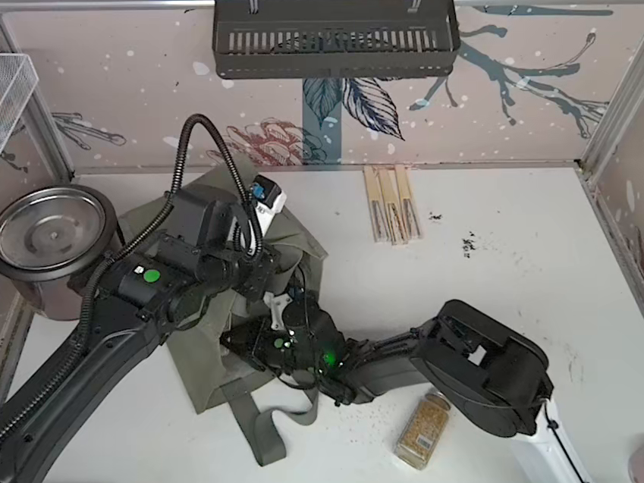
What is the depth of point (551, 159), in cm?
126.7
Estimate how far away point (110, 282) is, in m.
0.532
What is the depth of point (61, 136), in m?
1.209
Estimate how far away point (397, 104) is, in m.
1.160
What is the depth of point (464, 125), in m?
1.198
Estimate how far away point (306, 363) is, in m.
0.822
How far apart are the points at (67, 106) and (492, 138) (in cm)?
92.4
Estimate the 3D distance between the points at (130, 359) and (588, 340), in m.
0.806
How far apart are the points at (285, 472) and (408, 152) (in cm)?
72.8
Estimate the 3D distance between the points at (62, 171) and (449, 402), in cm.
100.3
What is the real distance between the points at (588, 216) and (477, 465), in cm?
60.0
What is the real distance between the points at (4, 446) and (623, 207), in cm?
117.4
